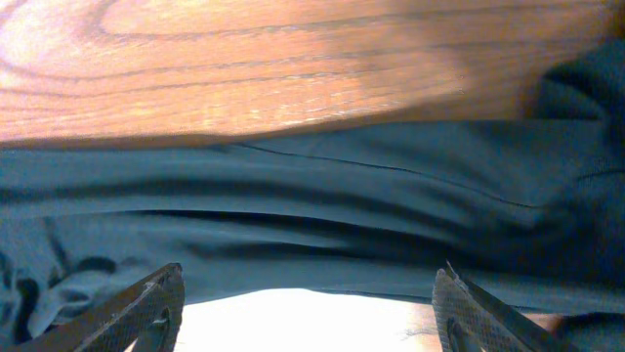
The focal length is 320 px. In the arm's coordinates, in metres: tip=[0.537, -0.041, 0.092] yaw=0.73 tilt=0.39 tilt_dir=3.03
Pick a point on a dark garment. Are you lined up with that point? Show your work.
Dark garment: pixel (337, 211)
Spot straight below the gripper: (354, 210)
Gap right in the image ≈ -0.011 m
Gap up in the image ≈ -0.001 m
Image right, in the arm's axes = (cos(yaw), sin(yaw)) = (cos(0.73), sin(0.73)) = (0.745, 0.667)
Image up, in the arm's axes = (-sin(yaw), cos(yaw)) = (-0.667, 0.745)
Move = gap right × image right + gap up × image up = -0.011 × (0.745, 0.667) + (-0.001) × (-0.667, 0.745) = (-0.008, -0.008) m
New position = tip + move = (0.537, -0.041) + (-0.008, -0.008) = (0.529, -0.049) m
Length of the move = √((-0.008)² + (-0.008)²) = 0.011 m
Lined up (within 0.02 m)? 0.011 < 0.02, so yes
